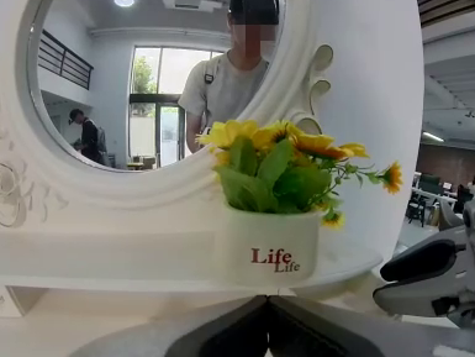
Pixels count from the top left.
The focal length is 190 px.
Question: The sunflower pot at pixel column 259, row 248 — real length?
(1) 6.6 centimetres (2) 11.1 centimetres
Answer: (2) 11.1 centimetres

Question: From where this photo was taken, how far away is the sunflower pot at pixel column 259, row 248?
(1) 30.7 centimetres (2) 9.9 centimetres (3) 17.4 centimetres (4) 5.6 centimetres
Answer: (3) 17.4 centimetres

